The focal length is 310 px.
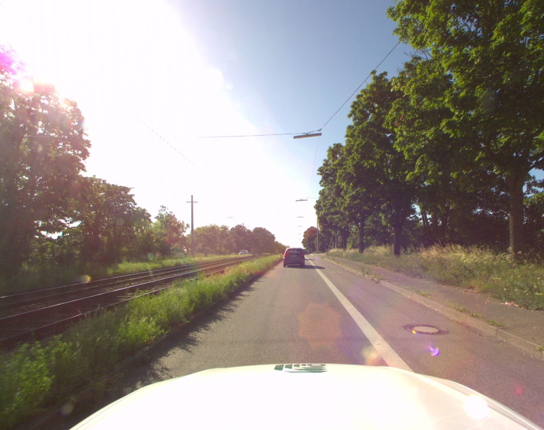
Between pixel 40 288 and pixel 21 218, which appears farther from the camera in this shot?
pixel 21 218

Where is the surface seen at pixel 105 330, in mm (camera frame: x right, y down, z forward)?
(-2063, 1432, 3995)

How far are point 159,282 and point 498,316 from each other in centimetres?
1216

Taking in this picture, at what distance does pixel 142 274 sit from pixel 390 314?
50.8 feet

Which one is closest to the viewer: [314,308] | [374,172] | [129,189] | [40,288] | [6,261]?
[314,308]

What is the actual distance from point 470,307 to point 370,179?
13065mm

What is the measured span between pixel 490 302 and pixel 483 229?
21634 millimetres

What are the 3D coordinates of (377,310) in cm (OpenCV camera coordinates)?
(249, 221, 701)

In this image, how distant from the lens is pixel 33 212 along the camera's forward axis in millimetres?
22222

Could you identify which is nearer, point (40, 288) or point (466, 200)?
point (40, 288)

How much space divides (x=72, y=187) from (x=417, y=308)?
22.3 m

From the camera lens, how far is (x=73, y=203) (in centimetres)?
2615

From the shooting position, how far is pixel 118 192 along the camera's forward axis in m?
37.8

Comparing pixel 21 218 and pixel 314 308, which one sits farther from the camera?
pixel 21 218

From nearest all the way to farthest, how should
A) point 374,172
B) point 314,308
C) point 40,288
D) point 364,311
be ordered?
1. point 364,311
2. point 314,308
3. point 40,288
4. point 374,172

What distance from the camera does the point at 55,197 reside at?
2187 centimetres

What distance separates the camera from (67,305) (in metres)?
8.38

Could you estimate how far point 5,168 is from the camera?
64.3 ft

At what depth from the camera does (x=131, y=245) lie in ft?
167

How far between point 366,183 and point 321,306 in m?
13.1

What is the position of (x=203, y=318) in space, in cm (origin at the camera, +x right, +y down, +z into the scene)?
(-143, 220, 666)

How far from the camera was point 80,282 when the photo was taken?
14508mm

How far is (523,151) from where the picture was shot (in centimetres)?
821
